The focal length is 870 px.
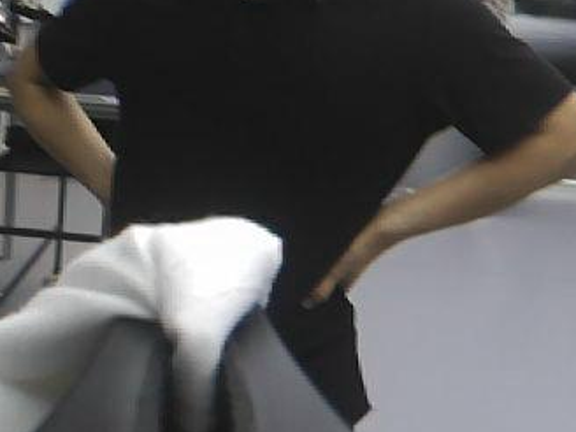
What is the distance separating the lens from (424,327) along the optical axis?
3.52m

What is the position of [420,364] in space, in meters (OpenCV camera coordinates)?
(0.456, 0.513, 3.221)

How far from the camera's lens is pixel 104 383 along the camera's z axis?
9.1 cm

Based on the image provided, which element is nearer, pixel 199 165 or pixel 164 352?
pixel 164 352

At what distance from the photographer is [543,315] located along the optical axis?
378.8cm

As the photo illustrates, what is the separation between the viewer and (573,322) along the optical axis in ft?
12.27

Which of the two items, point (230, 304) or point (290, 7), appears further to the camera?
point (290, 7)

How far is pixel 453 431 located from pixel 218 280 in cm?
282.5

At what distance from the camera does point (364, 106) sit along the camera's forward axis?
3.158 ft

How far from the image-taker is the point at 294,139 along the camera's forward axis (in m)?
0.97

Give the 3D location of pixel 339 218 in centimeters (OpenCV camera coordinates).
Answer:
(5.9, 0.2, 103.1)

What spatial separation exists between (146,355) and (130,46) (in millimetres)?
955

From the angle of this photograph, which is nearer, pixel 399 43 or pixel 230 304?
pixel 230 304

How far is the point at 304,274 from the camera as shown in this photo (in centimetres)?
106.1

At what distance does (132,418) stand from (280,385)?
16 millimetres

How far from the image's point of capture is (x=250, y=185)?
1.01m

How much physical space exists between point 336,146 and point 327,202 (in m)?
0.07

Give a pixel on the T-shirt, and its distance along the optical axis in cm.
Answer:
(183,274), 11.3 cm
